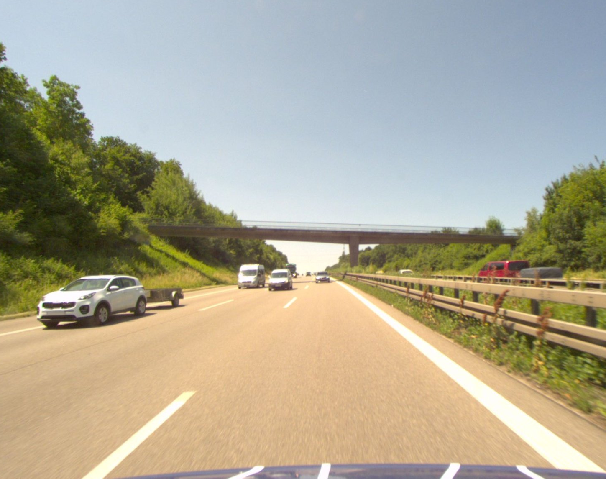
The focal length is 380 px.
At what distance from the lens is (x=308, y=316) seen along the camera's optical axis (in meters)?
13.6

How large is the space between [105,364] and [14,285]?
19452mm

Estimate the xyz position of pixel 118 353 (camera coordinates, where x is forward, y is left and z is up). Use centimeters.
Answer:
(844, 401, -252)

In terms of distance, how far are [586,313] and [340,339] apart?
5.33 metres

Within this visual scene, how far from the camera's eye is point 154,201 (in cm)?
6732

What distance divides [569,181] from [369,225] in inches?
1004

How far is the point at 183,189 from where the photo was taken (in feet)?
237

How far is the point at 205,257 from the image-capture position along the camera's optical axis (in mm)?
69176

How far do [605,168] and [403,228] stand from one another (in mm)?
24686

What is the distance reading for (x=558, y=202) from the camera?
1764 inches

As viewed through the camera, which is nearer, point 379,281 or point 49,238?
point 379,281

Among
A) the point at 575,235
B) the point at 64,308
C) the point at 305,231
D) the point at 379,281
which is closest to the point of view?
the point at 64,308

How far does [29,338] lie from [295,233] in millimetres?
45024

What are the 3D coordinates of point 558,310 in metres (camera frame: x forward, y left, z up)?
(5.11, -3.63, -1.01)

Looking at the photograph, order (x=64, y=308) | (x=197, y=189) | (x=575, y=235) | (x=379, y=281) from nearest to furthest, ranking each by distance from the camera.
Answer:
(x=64, y=308), (x=379, y=281), (x=575, y=235), (x=197, y=189)

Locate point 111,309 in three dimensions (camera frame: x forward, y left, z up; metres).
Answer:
(13.31, 6.52, -2.45)

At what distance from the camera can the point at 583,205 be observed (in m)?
42.6

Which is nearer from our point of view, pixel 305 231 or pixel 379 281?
pixel 379 281

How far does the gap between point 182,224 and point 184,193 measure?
7955 millimetres

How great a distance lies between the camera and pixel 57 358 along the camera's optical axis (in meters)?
8.23

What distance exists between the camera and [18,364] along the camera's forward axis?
25.9 feet

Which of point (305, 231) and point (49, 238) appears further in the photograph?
point (305, 231)

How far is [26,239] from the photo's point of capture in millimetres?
26143
